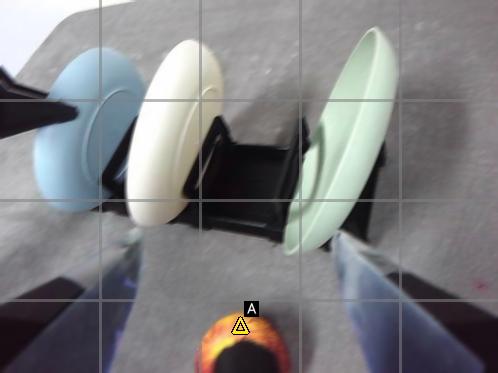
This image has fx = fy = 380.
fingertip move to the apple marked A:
Right by 0.001 m, down by 0.154 m, forward by 0.123 m
